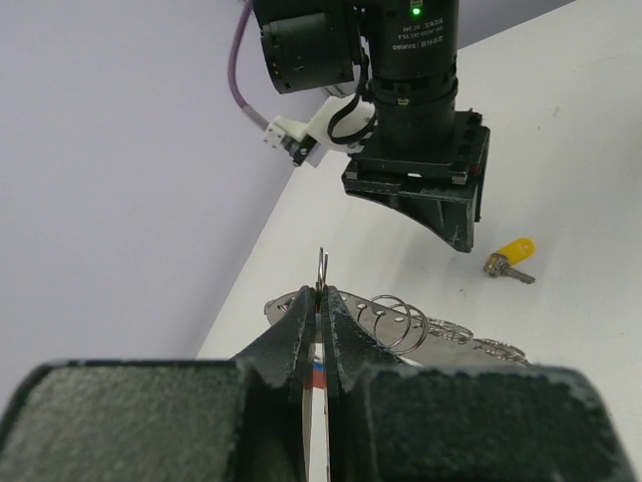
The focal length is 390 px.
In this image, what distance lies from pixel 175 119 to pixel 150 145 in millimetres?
69

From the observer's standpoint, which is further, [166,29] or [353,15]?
[166,29]

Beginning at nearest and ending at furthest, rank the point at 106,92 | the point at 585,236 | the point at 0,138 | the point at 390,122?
1. the point at 390,122
2. the point at 585,236
3. the point at 0,138
4. the point at 106,92

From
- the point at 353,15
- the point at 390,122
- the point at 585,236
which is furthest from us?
the point at 585,236

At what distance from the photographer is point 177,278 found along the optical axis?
739mm

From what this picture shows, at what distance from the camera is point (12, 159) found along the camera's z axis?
584 millimetres

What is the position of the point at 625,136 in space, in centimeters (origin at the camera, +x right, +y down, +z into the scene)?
(29.1, -10.4, 37.2)

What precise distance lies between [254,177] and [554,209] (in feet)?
1.955

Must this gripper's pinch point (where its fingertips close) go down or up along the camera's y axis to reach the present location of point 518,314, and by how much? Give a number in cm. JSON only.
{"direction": "down", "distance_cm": 4.5}

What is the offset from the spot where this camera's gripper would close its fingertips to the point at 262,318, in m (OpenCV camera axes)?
(-0.097, 0.103, 0.494)

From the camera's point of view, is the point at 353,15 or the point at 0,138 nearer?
the point at 353,15

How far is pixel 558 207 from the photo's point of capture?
38.3 centimetres

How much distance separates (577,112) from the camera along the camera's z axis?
425 millimetres

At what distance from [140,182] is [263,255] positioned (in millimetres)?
255

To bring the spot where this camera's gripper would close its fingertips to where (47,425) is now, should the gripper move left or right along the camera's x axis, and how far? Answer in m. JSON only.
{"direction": "left", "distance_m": 0.022}

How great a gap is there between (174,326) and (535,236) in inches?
24.46

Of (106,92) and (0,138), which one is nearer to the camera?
(0,138)

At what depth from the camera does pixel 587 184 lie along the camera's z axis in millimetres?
374

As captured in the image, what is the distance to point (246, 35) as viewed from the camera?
0.824m

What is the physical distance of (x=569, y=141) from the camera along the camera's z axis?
41.4 cm

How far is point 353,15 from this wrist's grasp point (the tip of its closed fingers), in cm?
17.5

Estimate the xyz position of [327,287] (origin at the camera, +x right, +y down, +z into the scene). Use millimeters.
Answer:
(2, 15, 140)

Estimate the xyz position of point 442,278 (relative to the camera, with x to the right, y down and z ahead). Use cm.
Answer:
(13.4, 3.7, 43.5)

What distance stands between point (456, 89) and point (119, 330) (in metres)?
0.656

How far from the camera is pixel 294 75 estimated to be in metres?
0.249

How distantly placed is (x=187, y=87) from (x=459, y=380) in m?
0.823

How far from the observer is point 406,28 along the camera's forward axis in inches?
8.89
